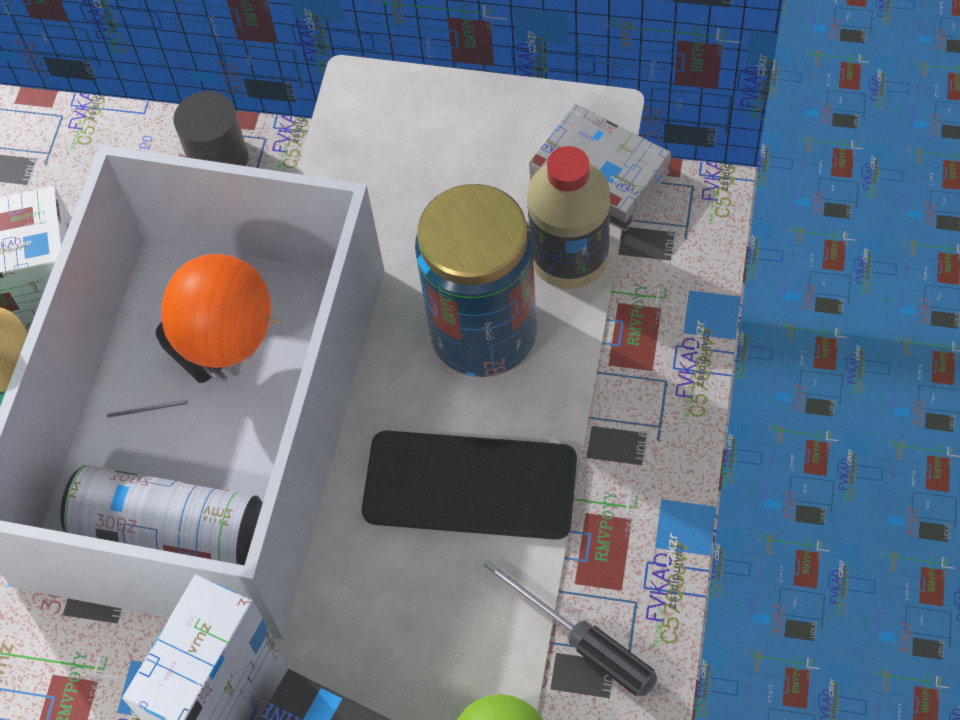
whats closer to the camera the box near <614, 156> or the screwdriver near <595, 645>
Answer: screwdriver
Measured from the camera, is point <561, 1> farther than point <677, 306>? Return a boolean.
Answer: True
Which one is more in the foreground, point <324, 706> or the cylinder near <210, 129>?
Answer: point <324, 706>
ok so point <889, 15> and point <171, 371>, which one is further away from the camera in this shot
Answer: point <889, 15>
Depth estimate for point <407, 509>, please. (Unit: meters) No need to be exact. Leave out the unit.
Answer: 1.2
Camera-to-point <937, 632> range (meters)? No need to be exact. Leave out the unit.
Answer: 2.0
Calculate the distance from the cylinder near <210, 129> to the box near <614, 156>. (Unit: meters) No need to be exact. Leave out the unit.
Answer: 0.3
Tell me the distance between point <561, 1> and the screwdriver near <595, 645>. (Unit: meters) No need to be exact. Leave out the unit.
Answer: 0.8
